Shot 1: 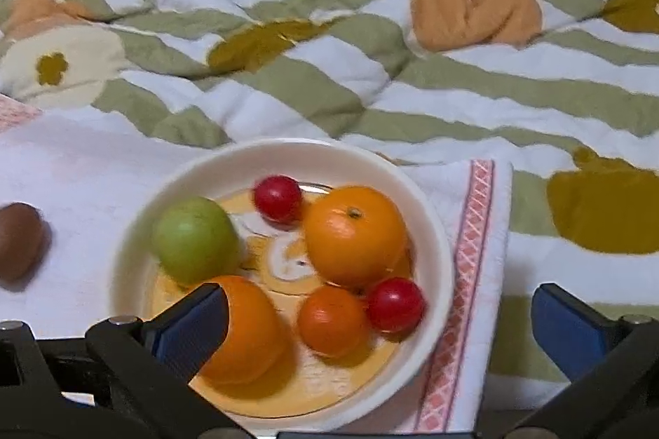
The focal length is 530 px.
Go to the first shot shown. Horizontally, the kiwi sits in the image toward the left.
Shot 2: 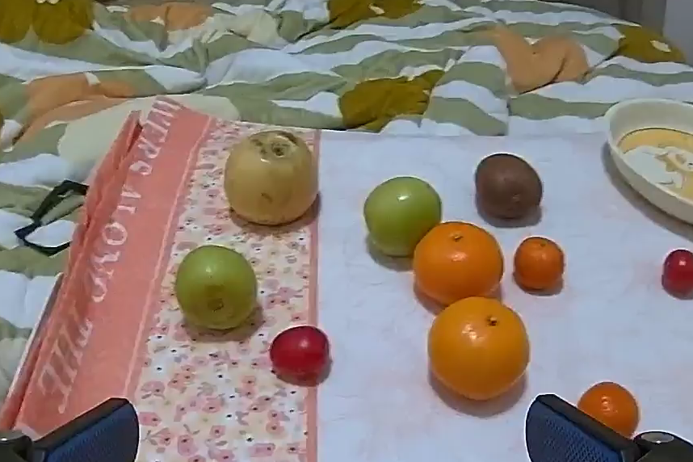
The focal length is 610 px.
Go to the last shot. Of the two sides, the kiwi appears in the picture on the right.
